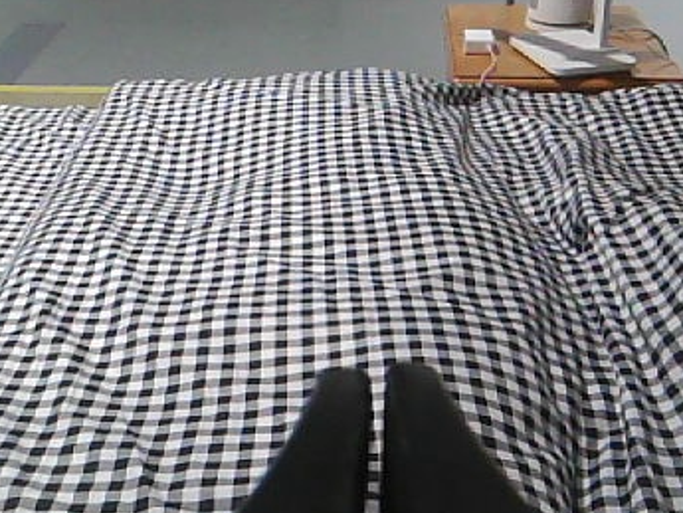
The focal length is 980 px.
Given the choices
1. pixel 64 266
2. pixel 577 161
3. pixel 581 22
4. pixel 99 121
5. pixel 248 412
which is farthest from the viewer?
pixel 581 22

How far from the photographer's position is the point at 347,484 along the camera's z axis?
9.0 centimetres

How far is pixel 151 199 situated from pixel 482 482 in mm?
1027

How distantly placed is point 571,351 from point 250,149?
0.495 m

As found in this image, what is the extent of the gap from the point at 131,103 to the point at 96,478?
789 millimetres

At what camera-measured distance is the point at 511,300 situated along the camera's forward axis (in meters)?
0.869

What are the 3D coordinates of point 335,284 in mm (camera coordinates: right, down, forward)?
(-5, 25, 873)

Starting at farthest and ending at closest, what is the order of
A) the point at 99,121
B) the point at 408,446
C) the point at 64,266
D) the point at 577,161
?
1. the point at 99,121
2. the point at 577,161
3. the point at 64,266
4. the point at 408,446

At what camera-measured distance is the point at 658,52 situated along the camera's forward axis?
1709 mm

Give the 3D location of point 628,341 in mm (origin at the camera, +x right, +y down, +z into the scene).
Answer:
(251, 75, 856)

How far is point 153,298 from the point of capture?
88.1 cm

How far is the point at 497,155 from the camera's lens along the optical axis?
4.049 ft

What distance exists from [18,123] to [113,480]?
938 millimetres

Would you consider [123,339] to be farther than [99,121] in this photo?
No

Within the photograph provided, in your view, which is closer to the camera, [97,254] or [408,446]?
[408,446]

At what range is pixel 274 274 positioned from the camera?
2.938 feet

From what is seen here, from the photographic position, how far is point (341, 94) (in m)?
1.306

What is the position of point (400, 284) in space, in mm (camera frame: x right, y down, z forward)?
(53, 25, 868)

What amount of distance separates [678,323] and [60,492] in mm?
507

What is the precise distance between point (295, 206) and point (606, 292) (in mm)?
324

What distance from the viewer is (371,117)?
47.67 inches

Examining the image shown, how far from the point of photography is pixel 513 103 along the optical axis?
140.1 cm
